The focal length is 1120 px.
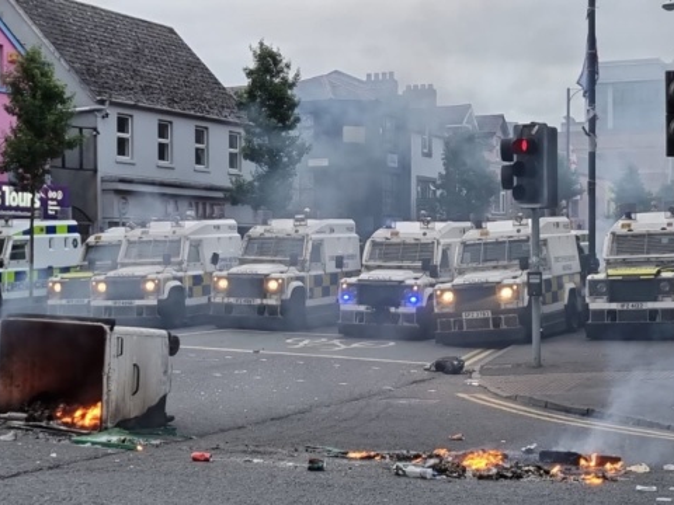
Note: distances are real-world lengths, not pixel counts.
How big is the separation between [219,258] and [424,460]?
17.2m

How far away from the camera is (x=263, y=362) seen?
60.0ft

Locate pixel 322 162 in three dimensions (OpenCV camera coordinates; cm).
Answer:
(-42, -258, 3197)

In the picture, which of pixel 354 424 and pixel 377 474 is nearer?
pixel 377 474

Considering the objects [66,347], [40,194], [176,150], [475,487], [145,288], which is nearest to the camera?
[475,487]

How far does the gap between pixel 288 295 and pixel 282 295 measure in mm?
122

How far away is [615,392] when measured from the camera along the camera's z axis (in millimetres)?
13641

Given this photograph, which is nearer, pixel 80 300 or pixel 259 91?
pixel 80 300

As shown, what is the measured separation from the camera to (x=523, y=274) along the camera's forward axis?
70.9 feet

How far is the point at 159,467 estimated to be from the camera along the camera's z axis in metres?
9.07

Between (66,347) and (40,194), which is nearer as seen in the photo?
(66,347)

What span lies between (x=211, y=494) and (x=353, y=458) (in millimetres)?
2030

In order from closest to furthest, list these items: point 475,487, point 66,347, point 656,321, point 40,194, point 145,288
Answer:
point 475,487, point 66,347, point 656,321, point 145,288, point 40,194

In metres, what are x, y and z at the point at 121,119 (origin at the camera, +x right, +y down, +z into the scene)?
(-6.91, -4.26, 35.81)

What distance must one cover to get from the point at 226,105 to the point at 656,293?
2330 centimetres

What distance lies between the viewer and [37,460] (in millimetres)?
9272

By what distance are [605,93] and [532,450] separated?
1674 centimetres

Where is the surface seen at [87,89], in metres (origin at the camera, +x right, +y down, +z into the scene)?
(-7.78, -5.11, 34.82)

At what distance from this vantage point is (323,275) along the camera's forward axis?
25.7 m

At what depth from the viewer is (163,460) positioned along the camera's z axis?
371 inches

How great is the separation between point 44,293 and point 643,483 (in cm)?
2167

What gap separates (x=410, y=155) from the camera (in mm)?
33958

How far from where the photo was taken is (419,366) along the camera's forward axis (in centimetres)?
1808
